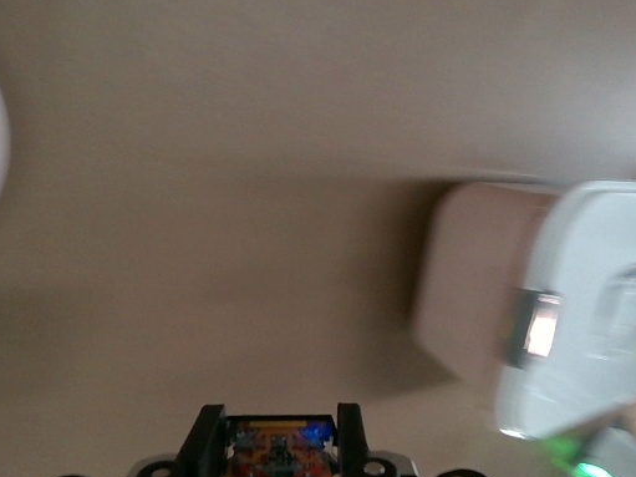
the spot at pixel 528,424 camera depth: 0.417 m.
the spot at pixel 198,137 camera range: 0.348 m.
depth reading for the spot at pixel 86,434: 0.365 m.
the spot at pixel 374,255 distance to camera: 0.474 m.
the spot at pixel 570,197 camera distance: 0.370 m.
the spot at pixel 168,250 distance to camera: 0.360 m.
